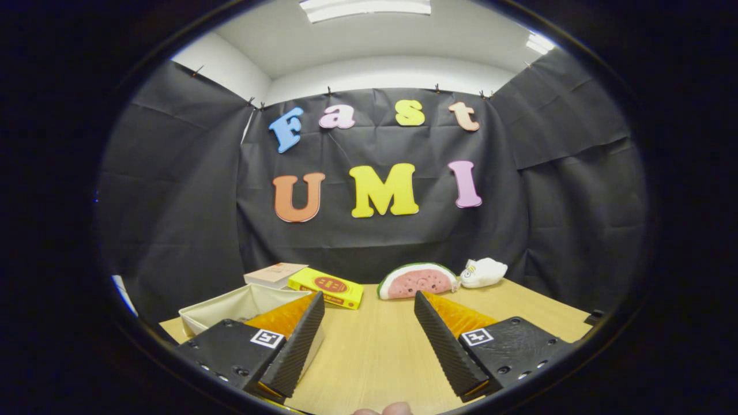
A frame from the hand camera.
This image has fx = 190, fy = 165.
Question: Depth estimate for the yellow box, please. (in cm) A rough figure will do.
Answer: 60

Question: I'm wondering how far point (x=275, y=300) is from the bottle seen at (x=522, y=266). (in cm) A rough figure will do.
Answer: bottle not found

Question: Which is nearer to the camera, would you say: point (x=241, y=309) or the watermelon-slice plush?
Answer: point (x=241, y=309)

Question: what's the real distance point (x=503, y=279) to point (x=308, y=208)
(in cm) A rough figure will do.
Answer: 111

